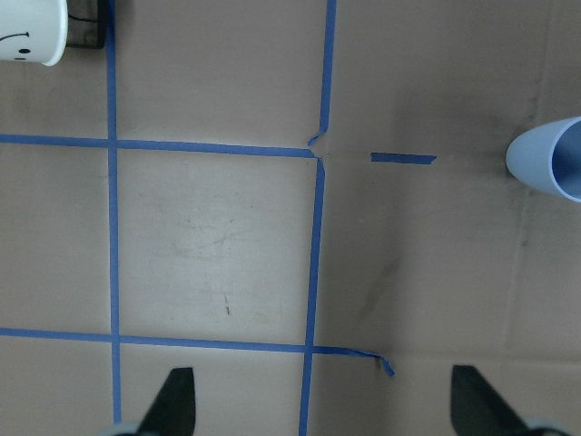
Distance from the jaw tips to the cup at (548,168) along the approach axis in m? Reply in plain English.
Measured along the approach axis, the fingertips are short of the cup at (548,168) by 0.225 m.
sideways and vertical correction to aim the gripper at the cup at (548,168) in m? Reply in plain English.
The alignment correction needed for the cup at (548,168) in the gripper's frame is 0.218 m right and 0.080 m up.
